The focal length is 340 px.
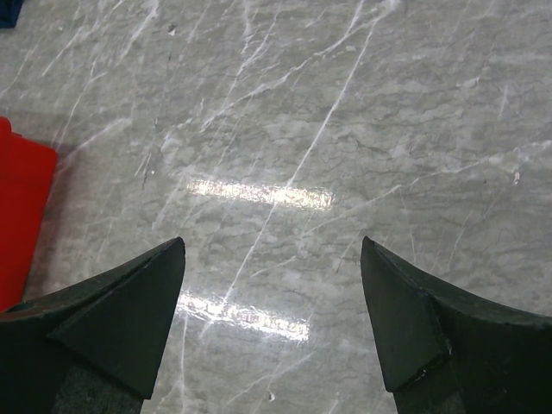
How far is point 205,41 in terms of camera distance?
35.7 cm

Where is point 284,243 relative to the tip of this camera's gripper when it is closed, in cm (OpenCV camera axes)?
(0.7, 1.5, 15.1)

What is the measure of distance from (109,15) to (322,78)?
288 millimetres

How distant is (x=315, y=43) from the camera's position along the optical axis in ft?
1.040

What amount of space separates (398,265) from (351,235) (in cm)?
17.3

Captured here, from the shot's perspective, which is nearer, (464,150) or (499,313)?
(499,313)

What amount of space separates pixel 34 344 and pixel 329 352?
249 millimetres

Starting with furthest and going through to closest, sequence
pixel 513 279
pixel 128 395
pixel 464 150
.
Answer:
1. pixel 464 150
2. pixel 513 279
3. pixel 128 395

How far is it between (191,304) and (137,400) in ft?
0.735

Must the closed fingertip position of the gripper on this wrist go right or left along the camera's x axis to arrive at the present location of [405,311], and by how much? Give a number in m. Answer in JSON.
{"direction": "right", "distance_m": 0.039}

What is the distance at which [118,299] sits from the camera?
0.300 ft

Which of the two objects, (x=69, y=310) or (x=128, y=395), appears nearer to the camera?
(x=69, y=310)

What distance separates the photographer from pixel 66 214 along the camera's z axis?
1.265 feet

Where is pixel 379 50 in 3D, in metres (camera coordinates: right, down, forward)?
(0.086, -0.136, 0.297)

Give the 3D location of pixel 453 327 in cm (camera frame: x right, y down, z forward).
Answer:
(3.5, 2.5, 6.8)

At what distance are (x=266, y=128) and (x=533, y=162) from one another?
217 mm

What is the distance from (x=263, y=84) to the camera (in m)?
0.328

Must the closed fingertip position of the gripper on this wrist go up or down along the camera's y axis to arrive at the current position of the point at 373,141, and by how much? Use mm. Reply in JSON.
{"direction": "up", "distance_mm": 72}

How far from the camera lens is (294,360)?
284 mm

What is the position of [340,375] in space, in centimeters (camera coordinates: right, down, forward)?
(4.6, 13.7, 27.1)

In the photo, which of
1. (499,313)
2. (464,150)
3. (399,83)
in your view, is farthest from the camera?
(399,83)

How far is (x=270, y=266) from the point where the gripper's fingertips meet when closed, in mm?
156

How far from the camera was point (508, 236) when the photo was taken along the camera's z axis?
0.247 meters

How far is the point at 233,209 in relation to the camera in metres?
0.321

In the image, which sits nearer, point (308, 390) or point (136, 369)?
point (136, 369)

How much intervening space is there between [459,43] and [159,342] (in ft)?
1.003

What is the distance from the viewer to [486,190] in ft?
0.840
